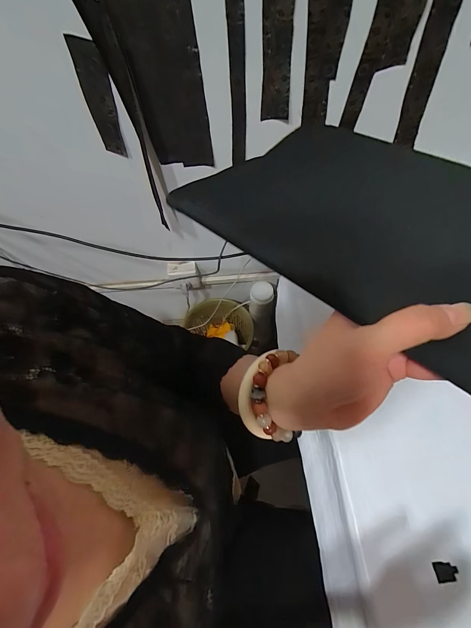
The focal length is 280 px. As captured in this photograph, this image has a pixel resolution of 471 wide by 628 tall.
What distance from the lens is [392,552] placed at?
14.19 inches

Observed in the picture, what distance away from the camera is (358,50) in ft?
1.415

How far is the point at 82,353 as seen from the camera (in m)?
0.220

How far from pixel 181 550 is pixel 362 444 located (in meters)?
0.289

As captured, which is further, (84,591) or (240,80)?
(240,80)

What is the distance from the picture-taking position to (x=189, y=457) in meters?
0.272

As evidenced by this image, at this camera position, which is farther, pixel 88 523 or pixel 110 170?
pixel 110 170

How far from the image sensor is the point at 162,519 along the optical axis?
229 millimetres

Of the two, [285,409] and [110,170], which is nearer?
[285,409]

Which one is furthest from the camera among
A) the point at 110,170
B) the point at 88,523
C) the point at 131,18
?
the point at 110,170

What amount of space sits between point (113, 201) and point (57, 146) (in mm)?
146

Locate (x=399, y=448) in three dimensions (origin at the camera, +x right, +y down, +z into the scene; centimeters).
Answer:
(23.0, 18.9, 39.8)

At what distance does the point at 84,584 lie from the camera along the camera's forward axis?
0.174 meters

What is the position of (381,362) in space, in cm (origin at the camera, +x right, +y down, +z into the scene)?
(8.2, 2.8, 15.9)

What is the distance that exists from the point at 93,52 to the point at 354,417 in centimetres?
59.0

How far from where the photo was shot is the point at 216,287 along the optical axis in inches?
39.57

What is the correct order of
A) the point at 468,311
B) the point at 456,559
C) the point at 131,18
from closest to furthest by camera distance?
the point at 468,311 < the point at 456,559 < the point at 131,18

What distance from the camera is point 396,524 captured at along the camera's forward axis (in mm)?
368

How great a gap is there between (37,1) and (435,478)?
842 millimetres

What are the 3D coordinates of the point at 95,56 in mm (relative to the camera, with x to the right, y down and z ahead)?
(-210, -387, 426)

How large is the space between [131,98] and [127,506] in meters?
0.586

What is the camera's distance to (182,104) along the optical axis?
0.491m

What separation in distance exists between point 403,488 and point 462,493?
0.279ft
